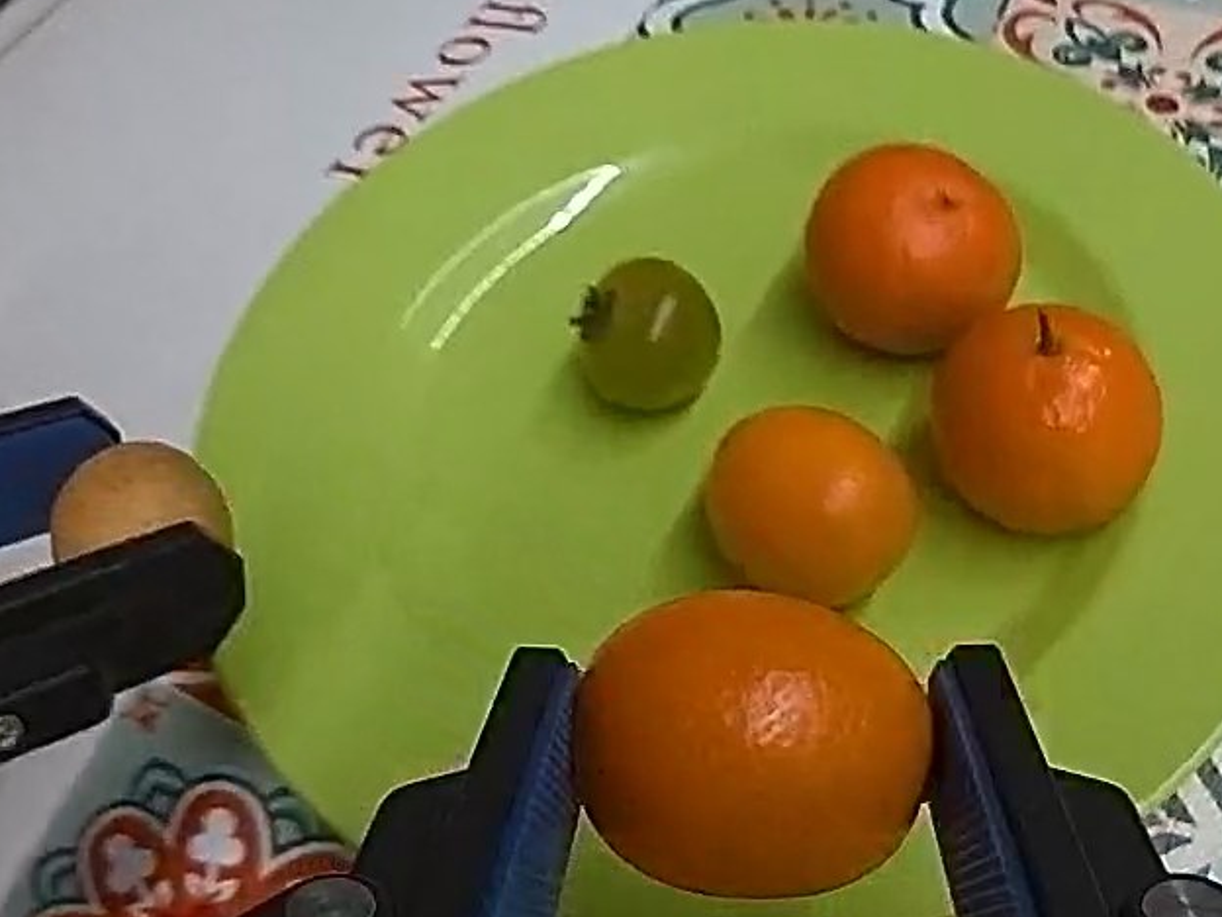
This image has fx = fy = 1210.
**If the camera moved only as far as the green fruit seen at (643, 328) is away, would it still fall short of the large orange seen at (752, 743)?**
no

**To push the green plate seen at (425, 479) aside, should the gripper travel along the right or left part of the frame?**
left

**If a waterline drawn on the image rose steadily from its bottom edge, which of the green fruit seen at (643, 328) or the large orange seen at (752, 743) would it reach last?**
the green fruit

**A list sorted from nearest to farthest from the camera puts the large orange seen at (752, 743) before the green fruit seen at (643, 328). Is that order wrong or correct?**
correct

